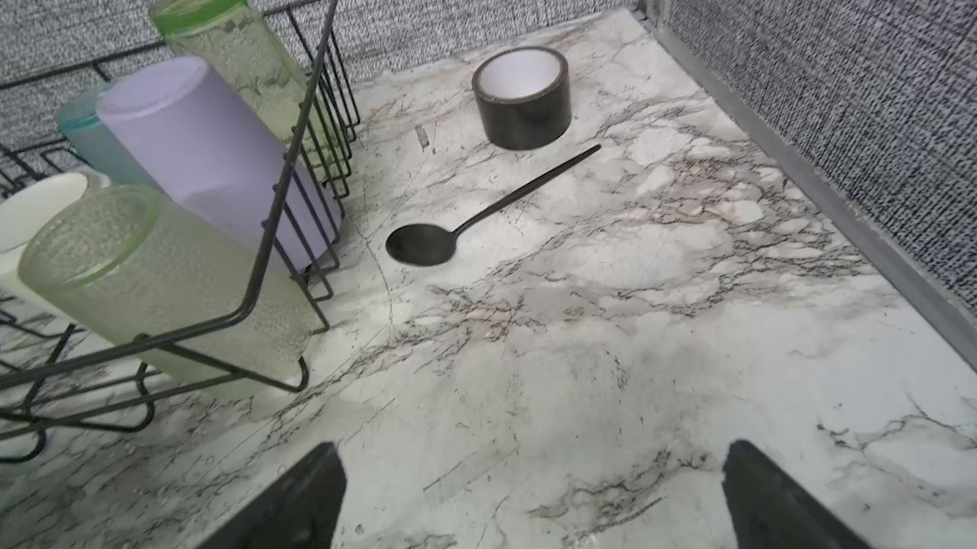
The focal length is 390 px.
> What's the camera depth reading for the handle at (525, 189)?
340 mm
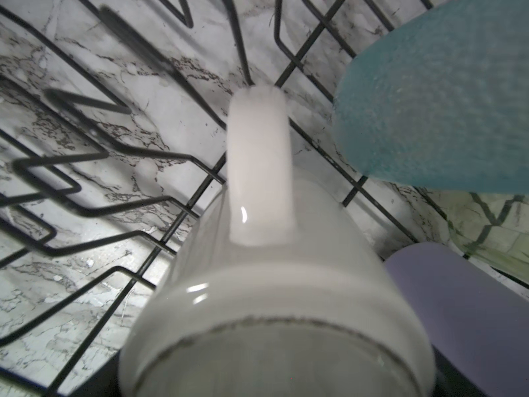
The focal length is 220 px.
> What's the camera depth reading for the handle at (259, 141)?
59 mm
